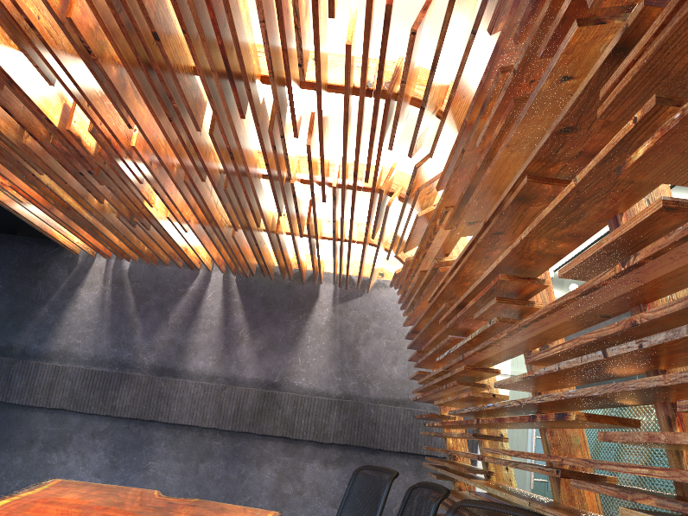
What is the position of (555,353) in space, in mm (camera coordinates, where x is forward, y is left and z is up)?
(2493, -687, -309)

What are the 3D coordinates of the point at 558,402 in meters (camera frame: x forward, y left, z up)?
(2.70, -0.75, -0.50)

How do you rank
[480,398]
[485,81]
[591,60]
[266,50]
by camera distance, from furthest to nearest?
1. [480,398]
2. [266,50]
3. [485,81]
4. [591,60]

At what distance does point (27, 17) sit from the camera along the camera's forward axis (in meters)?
3.17

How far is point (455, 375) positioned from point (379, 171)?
1311 millimetres

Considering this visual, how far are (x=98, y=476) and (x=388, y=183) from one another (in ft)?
16.6

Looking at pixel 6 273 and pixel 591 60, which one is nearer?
pixel 591 60

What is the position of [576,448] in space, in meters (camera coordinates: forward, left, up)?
(3.45, -1.03, -0.84)

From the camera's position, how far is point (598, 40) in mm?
1982

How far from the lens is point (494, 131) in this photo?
9.42 feet

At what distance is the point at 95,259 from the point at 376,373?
3381 mm

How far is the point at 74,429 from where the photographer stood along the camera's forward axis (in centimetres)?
828

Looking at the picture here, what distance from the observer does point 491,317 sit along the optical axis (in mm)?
3664

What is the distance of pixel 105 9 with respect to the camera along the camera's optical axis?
3089 mm

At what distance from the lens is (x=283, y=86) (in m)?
3.75

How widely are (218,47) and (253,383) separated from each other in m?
5.51

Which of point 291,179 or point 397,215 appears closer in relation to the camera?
point 291,179

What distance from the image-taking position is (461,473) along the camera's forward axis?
5.61 meters

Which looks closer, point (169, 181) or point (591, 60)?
point (591, 60)

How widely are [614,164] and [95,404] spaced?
24.4 feet

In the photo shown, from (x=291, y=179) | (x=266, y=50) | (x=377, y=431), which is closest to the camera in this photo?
(x=266, y=50)

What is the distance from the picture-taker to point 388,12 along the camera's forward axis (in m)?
2.74

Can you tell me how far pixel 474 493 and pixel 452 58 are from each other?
8.48ft
